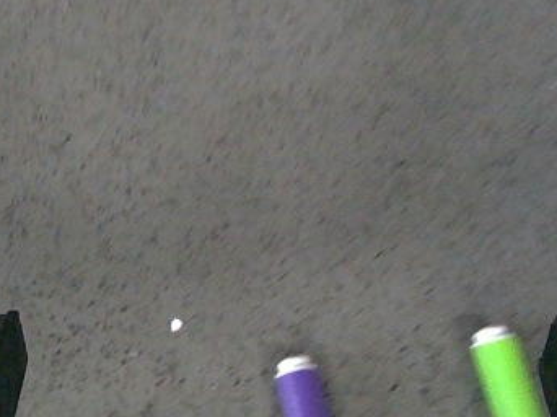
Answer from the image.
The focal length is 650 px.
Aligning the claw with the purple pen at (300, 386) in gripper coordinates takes 20 millimetres to the right and 100 millimetres down.
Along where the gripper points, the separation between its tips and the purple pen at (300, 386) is 89 millimetres.
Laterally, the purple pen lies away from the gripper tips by 20 millimetres to the right.
